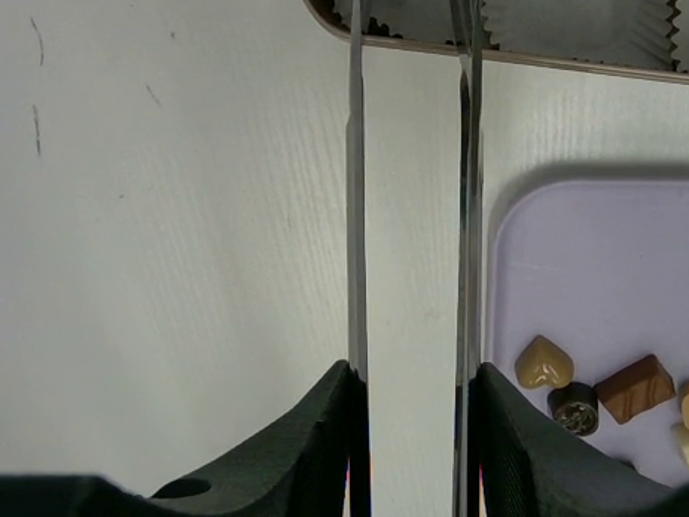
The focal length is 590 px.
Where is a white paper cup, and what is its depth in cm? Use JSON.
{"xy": [593, 3], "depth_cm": 22.2}
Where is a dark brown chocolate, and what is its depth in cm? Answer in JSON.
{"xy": [642, 385], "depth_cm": 29.1}
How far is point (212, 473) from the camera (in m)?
0.080
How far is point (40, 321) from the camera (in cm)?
33.4
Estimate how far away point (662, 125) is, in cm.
24.6
